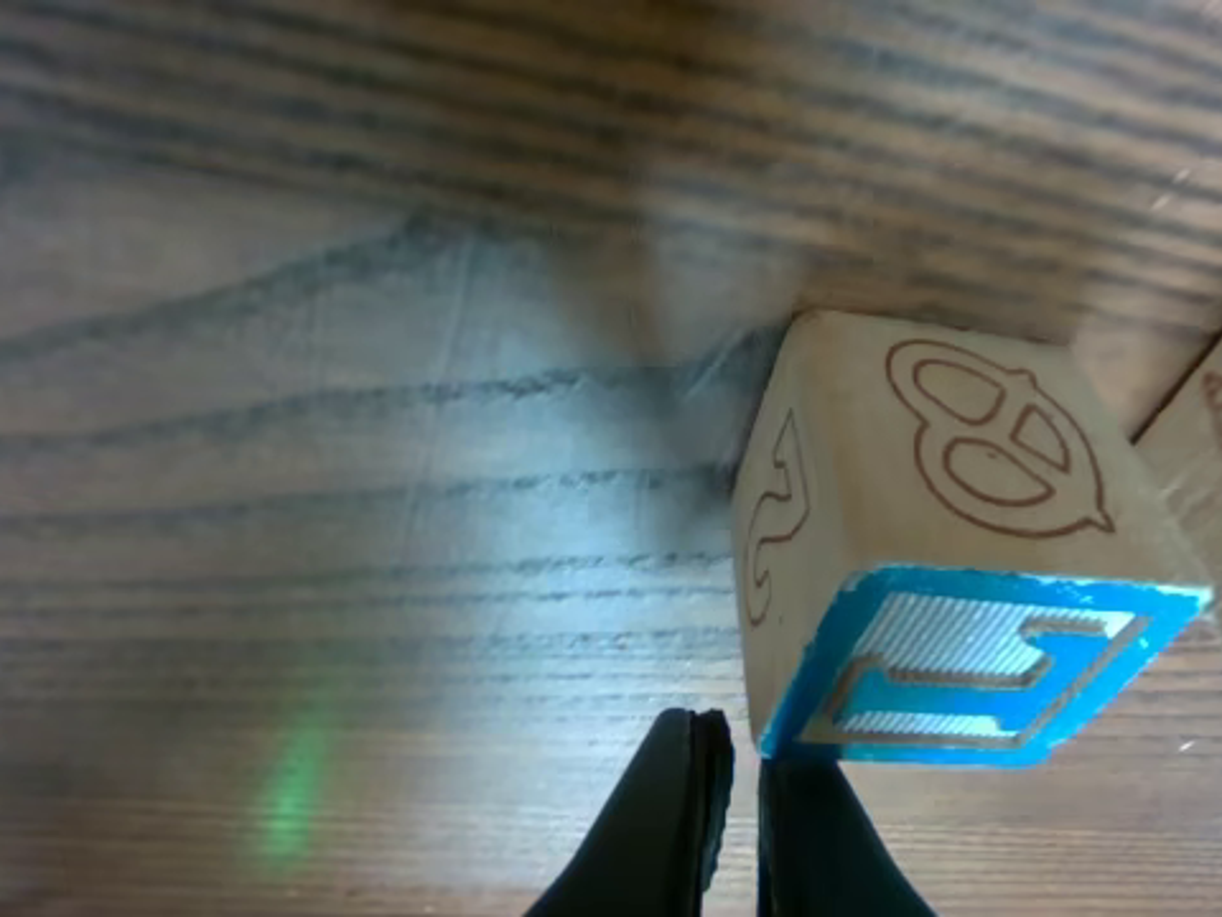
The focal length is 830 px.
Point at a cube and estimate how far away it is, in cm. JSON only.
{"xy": [973, 582], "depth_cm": 6.1}
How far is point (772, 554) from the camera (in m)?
0.077
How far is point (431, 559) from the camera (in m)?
0.101
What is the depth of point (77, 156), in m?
0.064
